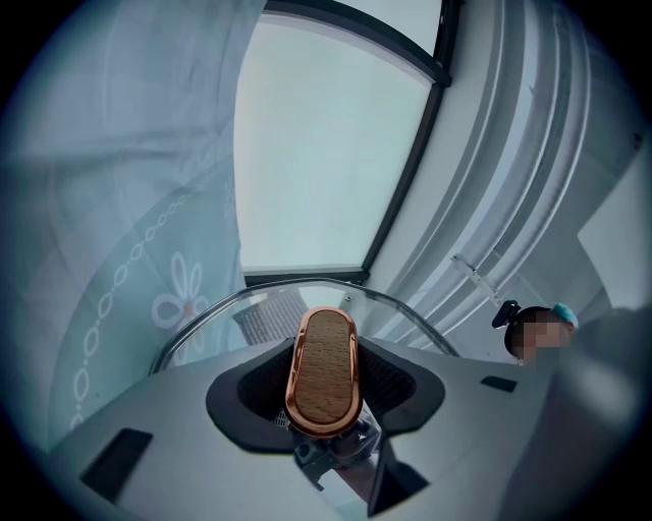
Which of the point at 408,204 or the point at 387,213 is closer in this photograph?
the point at 408,204

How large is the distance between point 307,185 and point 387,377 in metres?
0.947

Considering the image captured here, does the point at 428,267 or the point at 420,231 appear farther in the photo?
the point at 428,267

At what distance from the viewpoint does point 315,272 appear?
1.287 m

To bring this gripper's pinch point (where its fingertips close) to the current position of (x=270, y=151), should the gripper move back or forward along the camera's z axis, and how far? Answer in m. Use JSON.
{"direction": "forward", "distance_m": 0.549}

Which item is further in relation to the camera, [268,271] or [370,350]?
[268,271]

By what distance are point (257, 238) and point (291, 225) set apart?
0.816 ft

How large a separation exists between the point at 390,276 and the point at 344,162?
91.5cm

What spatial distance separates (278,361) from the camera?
7.7cm

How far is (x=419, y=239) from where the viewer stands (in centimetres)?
94.9

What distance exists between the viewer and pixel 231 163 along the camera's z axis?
37.6 cm

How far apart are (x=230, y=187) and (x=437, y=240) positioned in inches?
51.12

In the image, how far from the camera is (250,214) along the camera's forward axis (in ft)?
2.774

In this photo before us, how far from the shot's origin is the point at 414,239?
0.985 m

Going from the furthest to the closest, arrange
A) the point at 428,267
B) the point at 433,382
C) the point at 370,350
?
the point at 428,267
the point at 370,350
the point at 433,382

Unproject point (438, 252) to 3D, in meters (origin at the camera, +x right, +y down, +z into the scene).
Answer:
(0.863, -0.072, 1.026)

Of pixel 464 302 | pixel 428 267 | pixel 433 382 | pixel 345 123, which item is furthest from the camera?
pixel 428 267

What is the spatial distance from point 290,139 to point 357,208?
2.026 ft

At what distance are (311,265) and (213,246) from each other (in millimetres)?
991

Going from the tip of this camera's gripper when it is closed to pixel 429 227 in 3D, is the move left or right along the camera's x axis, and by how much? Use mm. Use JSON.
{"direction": "right", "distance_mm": 683}

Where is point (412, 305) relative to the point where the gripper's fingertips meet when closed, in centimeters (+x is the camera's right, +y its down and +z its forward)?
(76.4, 33.9, 113.8)

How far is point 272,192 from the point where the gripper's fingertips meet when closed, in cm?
89.1

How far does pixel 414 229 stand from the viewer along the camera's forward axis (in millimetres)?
986

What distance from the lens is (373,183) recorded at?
961 millimetres

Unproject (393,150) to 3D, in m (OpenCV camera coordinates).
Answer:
(0.445, -0.740, 0.830)

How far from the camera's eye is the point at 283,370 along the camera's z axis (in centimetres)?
8.1

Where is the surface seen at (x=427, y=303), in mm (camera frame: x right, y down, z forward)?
(827, 341, 1101)
